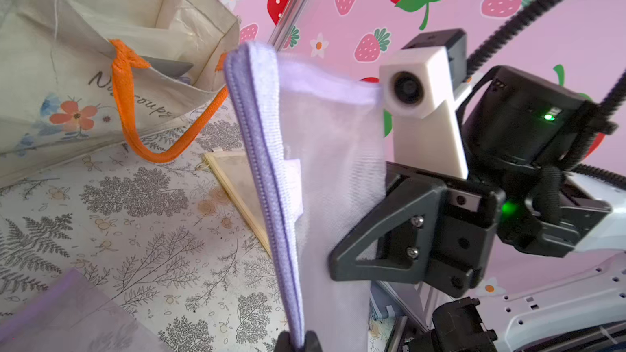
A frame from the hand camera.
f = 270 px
Q1. Is the canvas bag near (27, 0) at a distance of less than 0.5 m from the tips of the gripper fingers?
A1. yes

Q2. how far should the hand go to the side and up or down to be in front of the orange handle
A2. left 0.151 m, up 0.073 m

Q3. Suppose you drive the end effector forward by 0.1 m. Would you still come up short of the orange handle?
A3. yes

